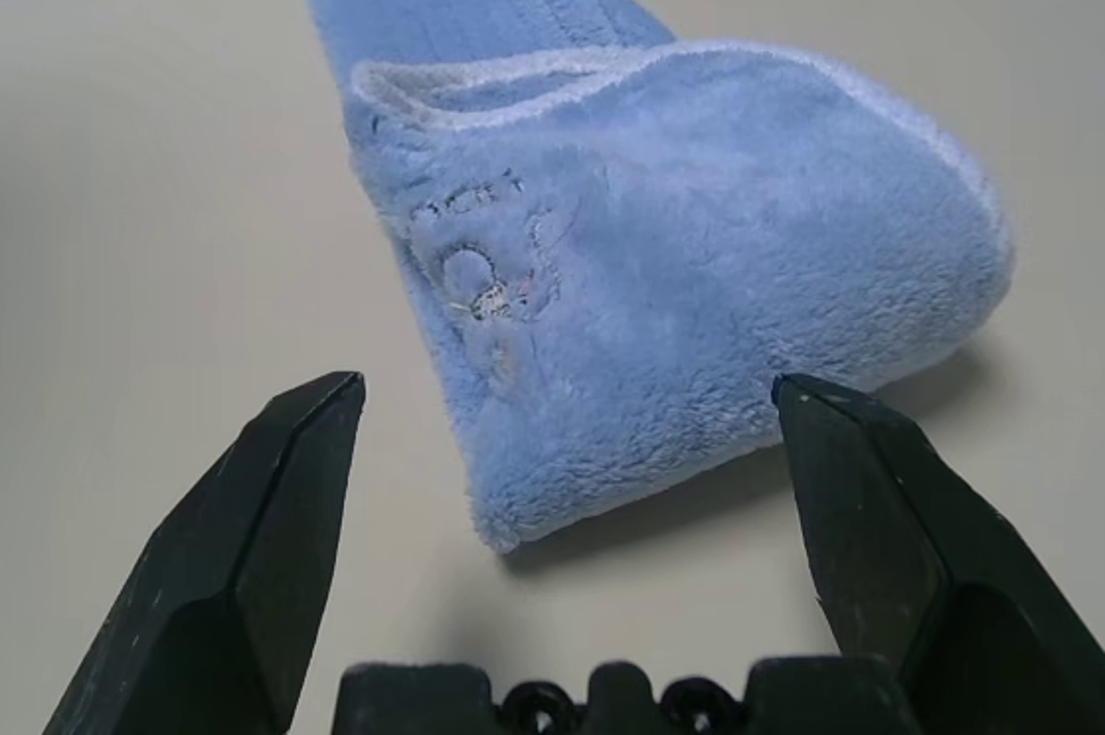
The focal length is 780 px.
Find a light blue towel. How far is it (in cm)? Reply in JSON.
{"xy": [645, 224], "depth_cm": 11.7}
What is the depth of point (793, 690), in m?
0.06
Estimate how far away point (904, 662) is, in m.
0.08
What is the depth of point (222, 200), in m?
0.23
